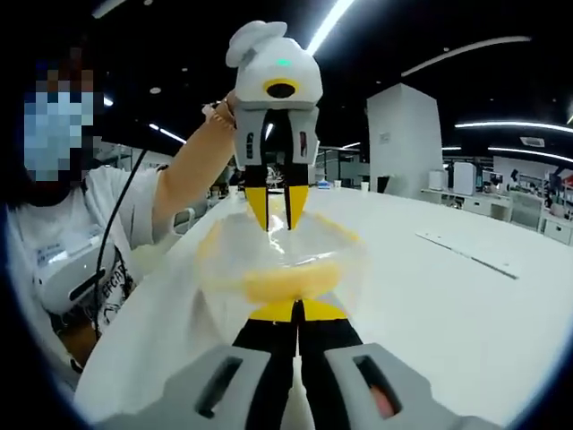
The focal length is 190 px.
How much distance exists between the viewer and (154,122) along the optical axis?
11.763 feet

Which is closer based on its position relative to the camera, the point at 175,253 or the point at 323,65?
the point at 175,253

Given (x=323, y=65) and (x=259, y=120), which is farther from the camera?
(x=323, y=65)

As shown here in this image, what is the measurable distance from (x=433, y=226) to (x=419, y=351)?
489 millimetres

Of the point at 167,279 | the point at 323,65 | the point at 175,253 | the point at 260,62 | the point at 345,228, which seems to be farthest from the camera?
the point at 323,65

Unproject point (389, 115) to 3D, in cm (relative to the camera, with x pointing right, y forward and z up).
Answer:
(172.3, 278.8, 190.0)

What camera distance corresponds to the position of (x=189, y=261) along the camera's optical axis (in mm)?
294

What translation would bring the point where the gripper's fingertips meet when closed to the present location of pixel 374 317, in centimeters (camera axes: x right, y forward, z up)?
(6.9, 3.4, -4.6)

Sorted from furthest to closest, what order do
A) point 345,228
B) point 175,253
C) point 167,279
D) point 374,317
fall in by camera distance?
point 345,228, point 175,253, point 167,279, point 374,317

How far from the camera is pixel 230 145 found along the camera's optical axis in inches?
10.21

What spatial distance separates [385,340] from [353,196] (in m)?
1.122

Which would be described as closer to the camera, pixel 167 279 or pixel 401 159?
pixel 167 279

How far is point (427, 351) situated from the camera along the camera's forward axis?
0.331 feet

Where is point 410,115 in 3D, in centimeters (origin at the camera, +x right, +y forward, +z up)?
(195.8, 244.3, 176.9)

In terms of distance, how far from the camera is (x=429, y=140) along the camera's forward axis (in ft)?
8.536

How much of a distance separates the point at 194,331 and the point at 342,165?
5.684 metres

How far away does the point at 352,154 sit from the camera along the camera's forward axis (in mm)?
5122

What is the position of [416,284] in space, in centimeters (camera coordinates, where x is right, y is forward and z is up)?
(16.4, 20.8, -9.0)

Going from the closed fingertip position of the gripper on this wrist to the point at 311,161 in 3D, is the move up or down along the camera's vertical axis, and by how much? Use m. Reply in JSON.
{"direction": "up", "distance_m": 0.113}

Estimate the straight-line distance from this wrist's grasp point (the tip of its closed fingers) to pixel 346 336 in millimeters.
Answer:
61

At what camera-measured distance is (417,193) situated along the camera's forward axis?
8.820 ft

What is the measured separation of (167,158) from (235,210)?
619.8cm

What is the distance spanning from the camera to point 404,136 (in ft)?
8.538

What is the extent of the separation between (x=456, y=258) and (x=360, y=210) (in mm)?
494

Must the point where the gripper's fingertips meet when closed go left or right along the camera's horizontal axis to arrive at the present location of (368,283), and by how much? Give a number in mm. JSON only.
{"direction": "right", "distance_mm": 84}

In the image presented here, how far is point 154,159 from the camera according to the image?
4.464 metres

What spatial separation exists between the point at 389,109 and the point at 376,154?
965 mm
